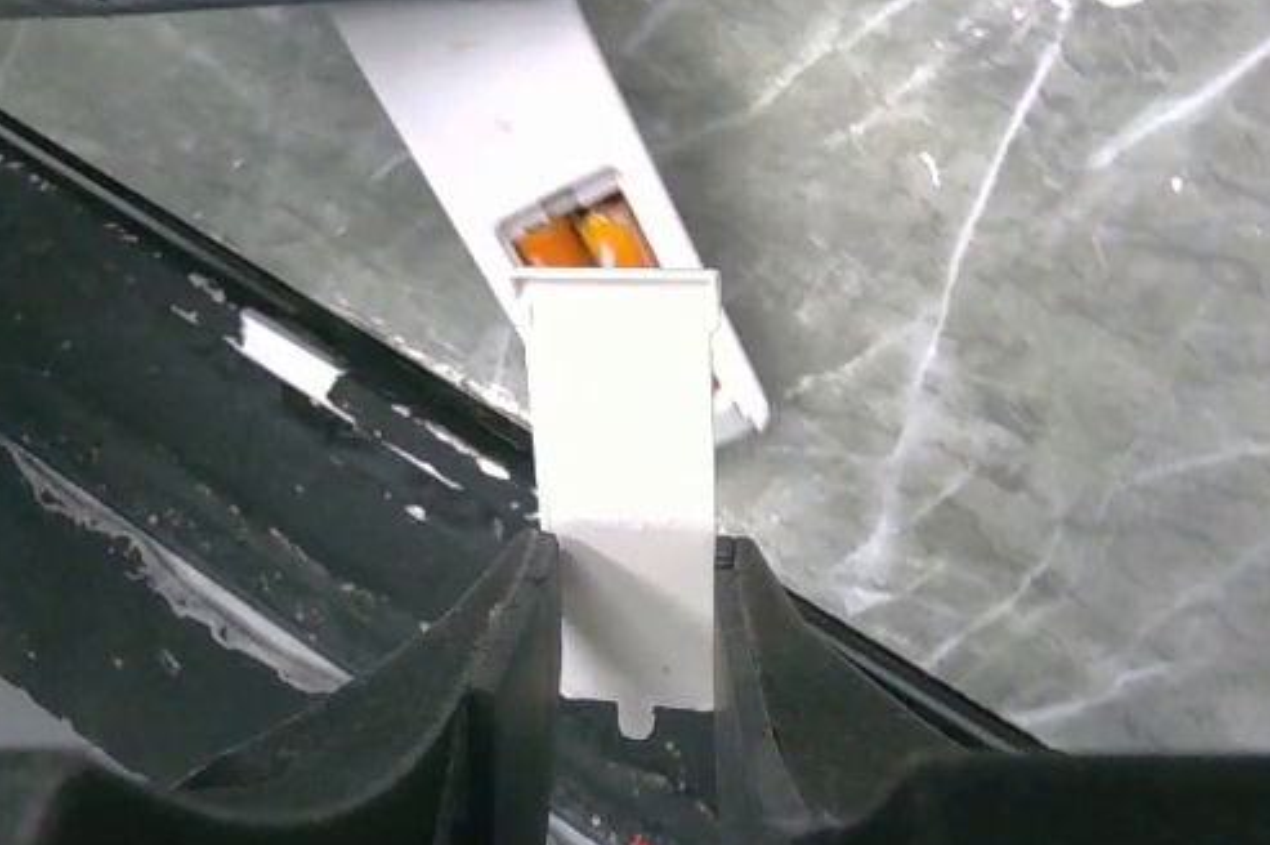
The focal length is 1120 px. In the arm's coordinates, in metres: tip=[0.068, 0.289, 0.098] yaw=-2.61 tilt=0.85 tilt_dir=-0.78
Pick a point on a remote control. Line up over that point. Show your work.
Remote control: pixel (472, 83)
Spot straight below the gripper: (636, 557)
Offset right in the picture ~ -0.036 m
Offset up in the picture ~ 0.070 m
Picture right, in the arm's axes = (cos(yaw), sin(yaw)) = (cos(-2.61), sin(-2.61)) = (-0.862, -0.507)
Picture up, in the arm's axes = (-sin(yaw), cos(yaw)) = (0.507, -0.862)
Move = offset right * picture right + offset up * picture up = -0.036 * (-0.862, -0.507) + 0.070 * (0.507, -0.862) = (0.067, -0.042) m
New position = tip + move = (0.068, 0.289) + (0.067, -0.042) = (0.135, 0.247) m
Length of the move = sqrt(0.067**2 + (-0.042)**2) = 0.079 m
Lined up before moving (within 0.02 m)? 0.079 >= 0.02, so no
